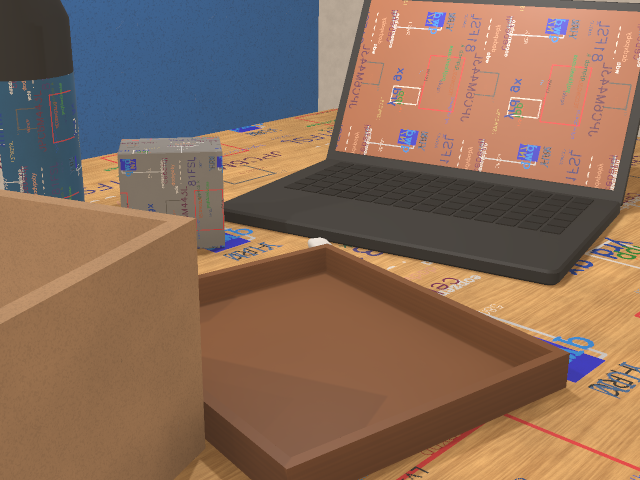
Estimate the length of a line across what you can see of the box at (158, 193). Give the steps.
True size: about 8.0 cm
Endpoints: (120, 195), (223, 192)
Size in pixels = sqrt((223 - 120)^2 + (195 - 192)^2) = 103 px
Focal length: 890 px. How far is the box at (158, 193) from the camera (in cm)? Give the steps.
Depth = focal length * true size / size in pixels = 890 * 8.0 / 103 = 69.1 cm
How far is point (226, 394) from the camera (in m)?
0.485
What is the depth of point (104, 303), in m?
0.345
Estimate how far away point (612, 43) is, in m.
0.831
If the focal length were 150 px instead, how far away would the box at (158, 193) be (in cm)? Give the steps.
Depth = focal length * true size / size in pixels = 150 * 8.0 / 103 = 11.7 cm
